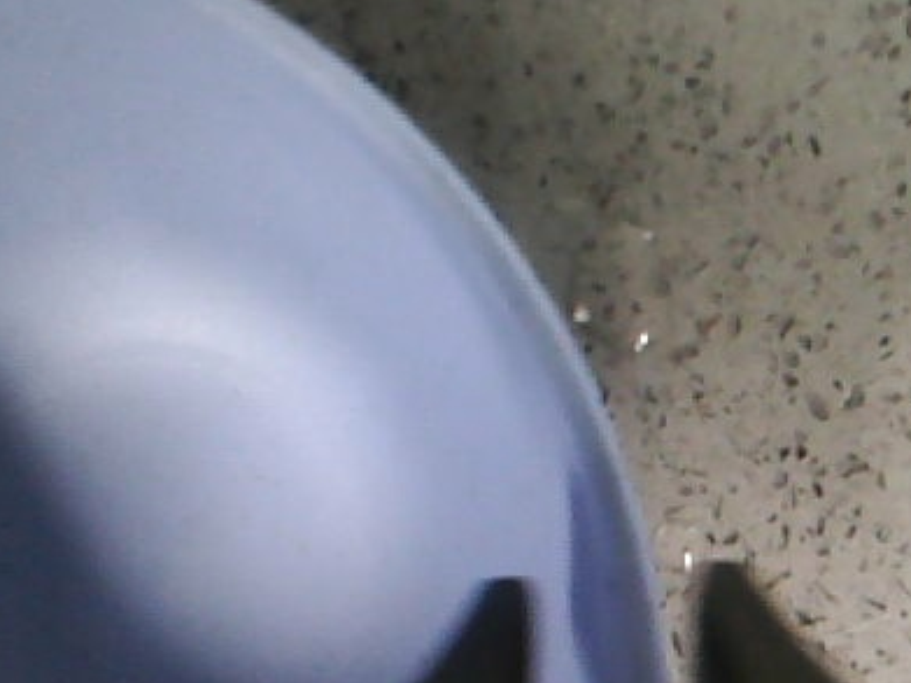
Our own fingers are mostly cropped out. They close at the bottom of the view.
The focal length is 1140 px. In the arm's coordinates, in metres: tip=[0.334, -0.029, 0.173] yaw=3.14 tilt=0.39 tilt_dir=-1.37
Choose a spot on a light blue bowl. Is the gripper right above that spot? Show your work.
Light blue bowl: at (224, 388)
Spot straight below the gripper: (626, 656)
Error right in the picture: about -0.058 m
Error up in the picture: about 0.028 m
Picture right, in the arm's axes = (cos(yaw), sin(yaw)) = (cos(3.14), sin(3.14)) = (-1.000, 0.002)
Picture up, in the arm's axes = (-sin(yaw), cos(yaw)) = (-0.002, -1.000)
Move = error right * picture right + error up * picture up = -0.058 * (-1.000, 0.002) + 0.028 * (-0.002, -1.000) = (0.058, -0.028) m
Target = tip + move = (0.334, -0.029) + (0.058, -0.028) = (0.392, -0.057) m
Distance to move = sqrt(0.058^2 + (-0.028)^2) = 0.064 m
Lined up (within 0.02 m)? 0.064 >= 0.02, so no
